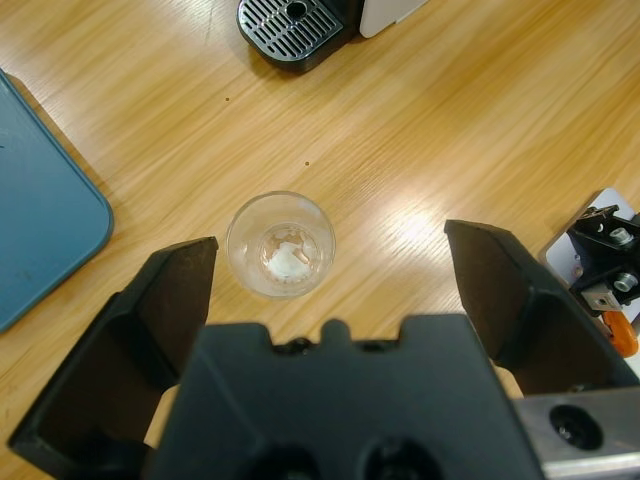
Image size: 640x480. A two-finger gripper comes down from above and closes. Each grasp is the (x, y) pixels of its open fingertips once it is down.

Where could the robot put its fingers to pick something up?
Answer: [[262, 185], [289, 232]]

